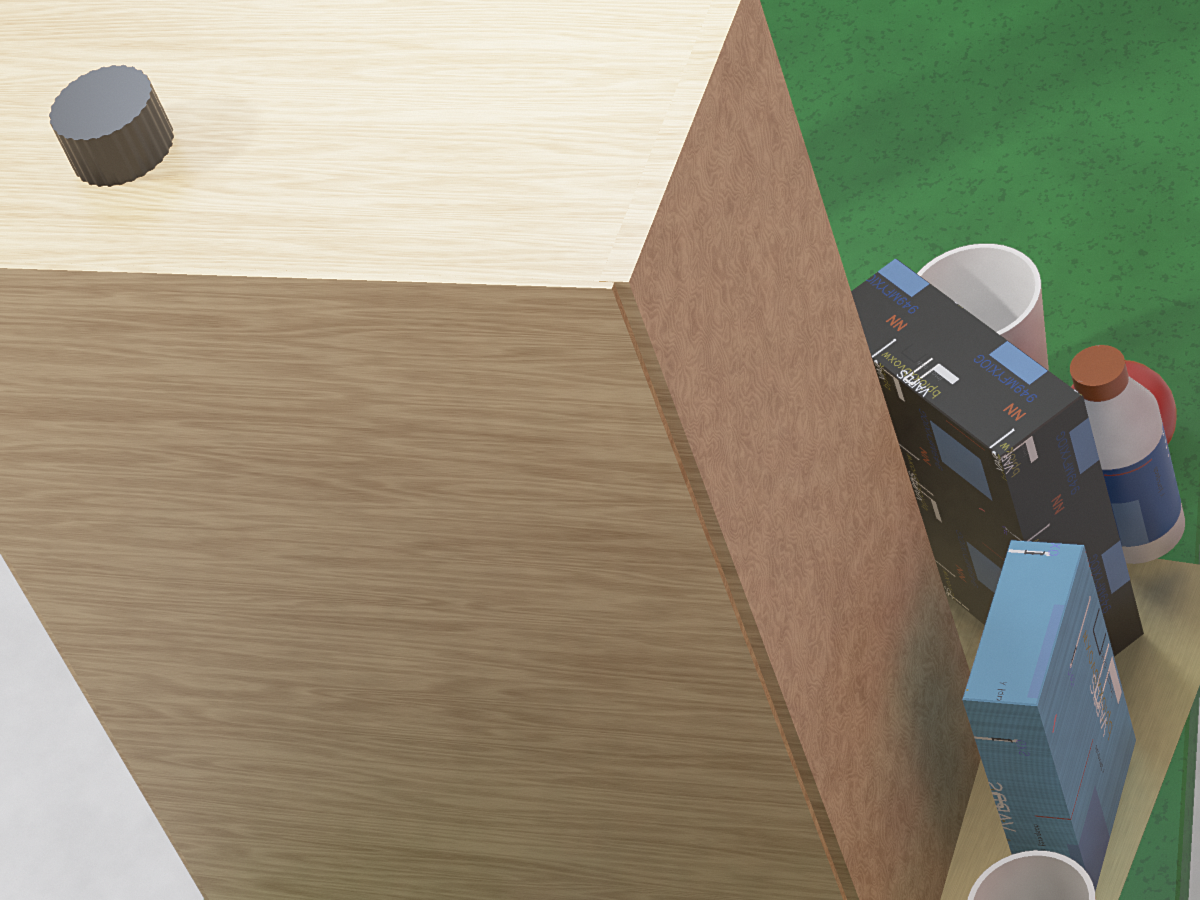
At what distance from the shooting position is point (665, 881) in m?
1.87

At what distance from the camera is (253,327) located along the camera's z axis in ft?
5.29

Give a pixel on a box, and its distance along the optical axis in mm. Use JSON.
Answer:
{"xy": [1050, 707], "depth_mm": 1835}

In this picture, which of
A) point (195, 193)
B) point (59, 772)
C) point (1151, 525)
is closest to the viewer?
point (195, 193)

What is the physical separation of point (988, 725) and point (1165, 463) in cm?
26.4

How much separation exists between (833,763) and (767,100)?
336mm

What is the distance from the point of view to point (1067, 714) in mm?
1864

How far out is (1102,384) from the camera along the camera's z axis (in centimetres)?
198.5

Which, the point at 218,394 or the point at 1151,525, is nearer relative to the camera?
the point at 218,394

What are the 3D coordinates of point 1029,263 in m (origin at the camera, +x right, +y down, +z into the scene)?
(0.246, -0.107, 2.111)

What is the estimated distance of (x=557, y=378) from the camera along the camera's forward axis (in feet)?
5.18

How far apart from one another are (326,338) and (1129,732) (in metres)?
0.58

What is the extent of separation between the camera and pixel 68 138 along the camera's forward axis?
163.7cm

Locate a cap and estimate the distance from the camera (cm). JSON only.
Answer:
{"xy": [111, 125], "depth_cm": 163.5}

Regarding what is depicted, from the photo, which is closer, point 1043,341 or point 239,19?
point 239,19

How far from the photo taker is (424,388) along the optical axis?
1.61 metres

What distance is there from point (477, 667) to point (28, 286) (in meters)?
0.29

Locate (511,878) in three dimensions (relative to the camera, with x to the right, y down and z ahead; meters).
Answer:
(-0.046, 0.222, 1.910)

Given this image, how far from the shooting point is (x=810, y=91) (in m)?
2.42
